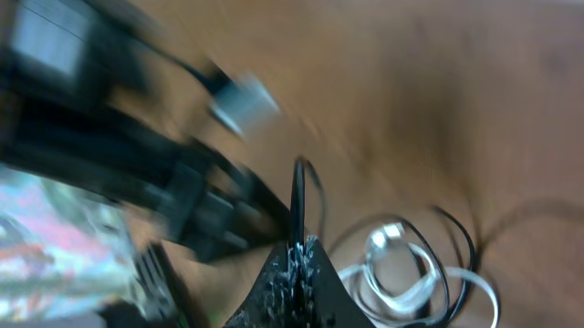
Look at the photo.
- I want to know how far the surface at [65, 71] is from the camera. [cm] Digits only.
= 15.6
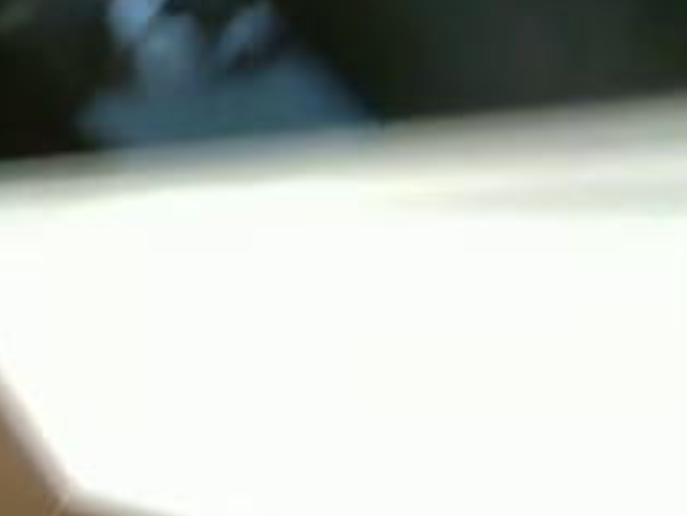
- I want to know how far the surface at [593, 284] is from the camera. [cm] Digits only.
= 58.8
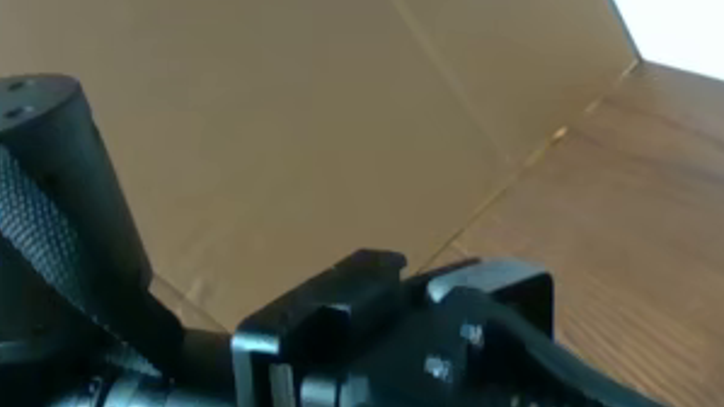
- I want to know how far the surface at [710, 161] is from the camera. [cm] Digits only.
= 78.8
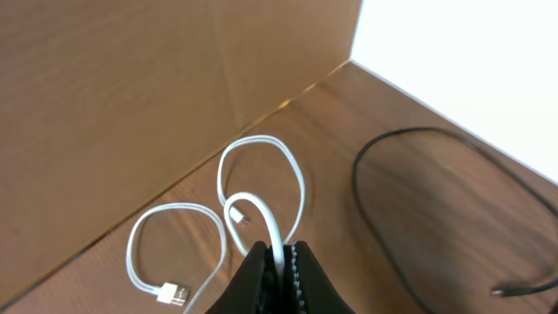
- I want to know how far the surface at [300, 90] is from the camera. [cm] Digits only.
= 41.4
